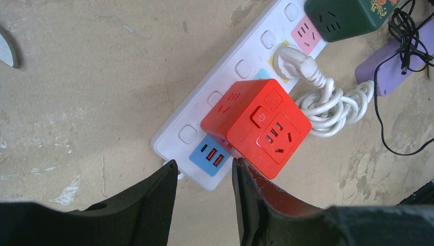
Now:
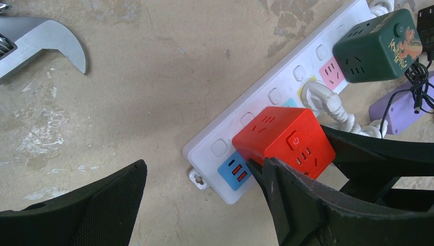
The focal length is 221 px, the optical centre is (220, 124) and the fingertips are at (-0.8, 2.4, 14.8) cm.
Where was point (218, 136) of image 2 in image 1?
[185, 122]
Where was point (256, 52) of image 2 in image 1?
[218, 21]
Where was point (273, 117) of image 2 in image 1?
[238, 93]
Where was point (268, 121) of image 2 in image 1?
[233, 99]
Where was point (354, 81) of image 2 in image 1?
[332, 40]
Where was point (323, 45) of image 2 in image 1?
[292, 3]
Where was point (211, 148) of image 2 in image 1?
[179, 135]
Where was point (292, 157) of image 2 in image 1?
[261, 135]
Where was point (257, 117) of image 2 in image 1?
[225, 95]
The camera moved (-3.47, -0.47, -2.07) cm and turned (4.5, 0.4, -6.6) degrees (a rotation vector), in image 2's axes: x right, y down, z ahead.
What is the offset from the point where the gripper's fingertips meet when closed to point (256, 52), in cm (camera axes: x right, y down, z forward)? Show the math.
In image 1: (218, 21)
Lens distortion: small
Corrected for the turn = (218, 21) rotated by (-4.5, -0.4, 6.6) degrees = (227, 42)
Disparity in x = 227 − 256 = -29 px
Pixels from centre = 227 − 220 = 7 px
Depth = (focal length × move right − pixels from centre × move ahead) / disparity = (221 × (-3.47) − 7 × (-2.07)) / (-29) = (-766.87 − (-14.49)) / (-29) = -752.38 / (-29) = 25.9 cm
Right of the camera = (x − centre x) × depth / focal length = (256 − 220) × 25.9 / 221 = 4.2 cm
Down from the camera = (y − centre y) × depth / focal length = (52 − 124) × 25.9 / 221 = -8.4 cm
From the fingertips = (right, down, depth) − fingertips = (4.2, -8.4, 25.9) − (-0.8, 2.4, 14.8) = (5.0, -10.8, 11.1) cm
If I closed now, would that point be between the fingertips? no
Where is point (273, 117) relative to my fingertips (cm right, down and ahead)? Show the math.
In image 1: (238, 93)
Lens distortion: small
Corrected for the turn = (238, 93) rotated by (-4.5, -0.4, 6.6) degrees = (239, 113)
Disparity in x = 239 − 273 = -34 px
Pixels from centre = 239 − 220 = 19 px
Depth = (focal length × move right − pixels from centre × move ahead) / disparity = (221 × (-3.47) − 19 × (-2.07)) / (-34) = (-766.87 − (-39.33)) / (-34) = -727.54 / (-34) = 21.4 cm
Right of the camera = (x − centre x) × depth / focal length = (273 − 220) × 21.4 / 221 = 5.1 cm
Down from the camera = (y − centre y) × depth / focal length = (117 − 124) × 21.4 / 221 = -0.7 cm
From the fingertips = (right, down, depth) − fingertips = (5.1, -0.7, 21.4) − (-0.8, 2.4, 14.8) = (5.9, -3.1, 6.6) cm
If I closed now, would that point be between the fingertips? no
